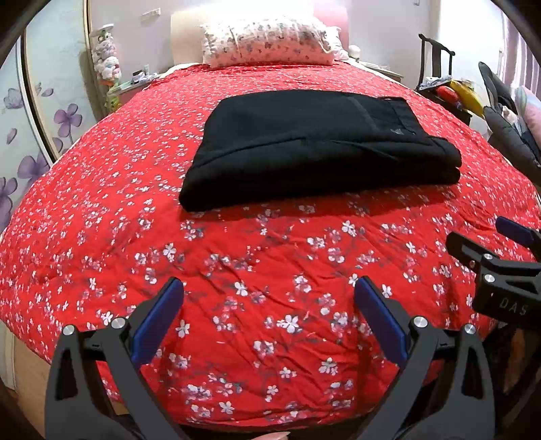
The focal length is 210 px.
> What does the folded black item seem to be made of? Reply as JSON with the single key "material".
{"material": "fabric"}
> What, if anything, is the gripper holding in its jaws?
The gripper isn't holding anything.
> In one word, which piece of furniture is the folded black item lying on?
Bed
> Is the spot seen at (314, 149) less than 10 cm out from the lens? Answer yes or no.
No
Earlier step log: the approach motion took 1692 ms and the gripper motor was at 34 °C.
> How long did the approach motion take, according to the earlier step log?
1692 ms
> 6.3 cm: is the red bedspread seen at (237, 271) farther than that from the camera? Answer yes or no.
Yes
